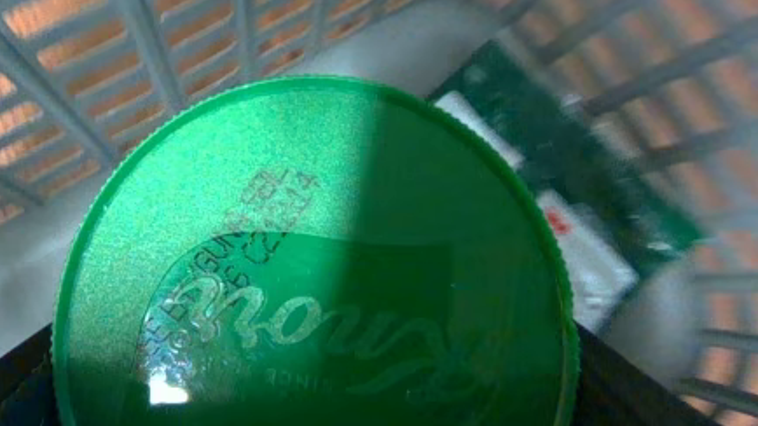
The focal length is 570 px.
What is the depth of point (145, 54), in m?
0.19
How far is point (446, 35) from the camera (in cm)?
30.3
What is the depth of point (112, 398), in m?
0.07
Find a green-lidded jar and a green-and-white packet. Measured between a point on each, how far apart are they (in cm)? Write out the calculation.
Green-lidded jar: at (313, 278), depth ≈ 6.9 cm
Green-and-white packet: at (566, 192), depth ≈ 28.7 cm
Offset in the image plane ≈ 13.1 cm
Depth offset = 28.7 − 6.9 = 21.8 cm
Distance = √(offset in the image plane² + depth offset²) = √(13.1² + 21.8²) = 25.4 cm
